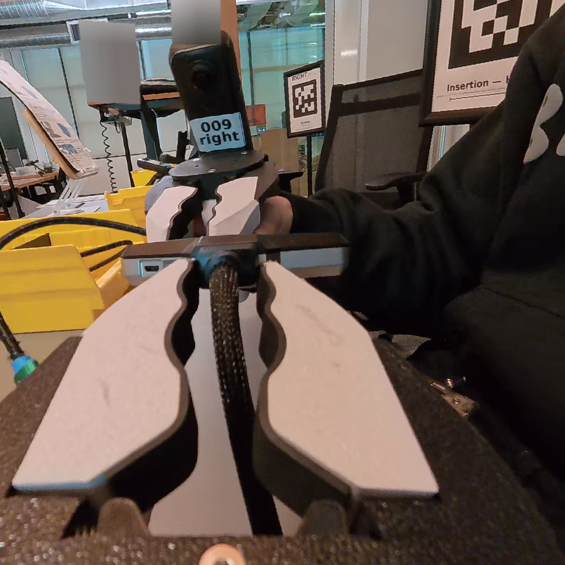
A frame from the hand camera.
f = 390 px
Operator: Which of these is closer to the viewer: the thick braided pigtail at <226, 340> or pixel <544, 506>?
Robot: The thick braided pigtail at <226, 340> is nearer the lens.
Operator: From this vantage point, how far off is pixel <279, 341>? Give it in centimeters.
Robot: Pixel <279, 341> sits about 9.5 centimeters away.
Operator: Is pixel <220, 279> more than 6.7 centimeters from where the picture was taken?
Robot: yes
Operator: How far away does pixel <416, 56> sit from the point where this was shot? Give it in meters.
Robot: Close to 3.938 meters.
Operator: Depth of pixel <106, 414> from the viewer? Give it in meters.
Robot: 0.068 meters, roughly.
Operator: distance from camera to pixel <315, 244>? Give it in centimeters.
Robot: Roughly 16.6 centimeters from the viewpoint.
